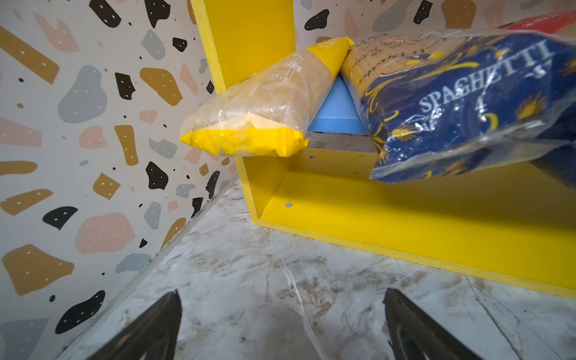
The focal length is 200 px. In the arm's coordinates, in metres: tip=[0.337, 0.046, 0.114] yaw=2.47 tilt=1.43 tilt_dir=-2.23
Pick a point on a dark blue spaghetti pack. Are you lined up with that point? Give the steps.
Dark blue spaghetti pack: pixel (467, 103)
Going straight down, the gripper lands: below the picture
Gap right in the picture: about 0.074 m
Gap up in the picture: about 0.028 m
Picture right, in the arm's axes = (cos(yaw), sin(yaw)) = (cos(2.47), sin(2.47)) = (-0.783, 0.622)
Picture up, in the arm's axes = (-sin(yaw), cos(yaw)) = (-0.622, -0.783)
Move = gap right * picture right + gap up * picture up = 0.074 * (-0.783, 0.622) + 0.028 * (-0.622, -0.783) = (-0.075, 0.024) m
Goal = tip + move = (0.337, 0.046) + (-0.075, 0.024) = (0.262, 0.070) m
Distance to move = sqrt((-0.075)^2 + 0.024^2) = 0.079 m
Lined up (within 0.02 m)? 0.079 >= 0.02, so no
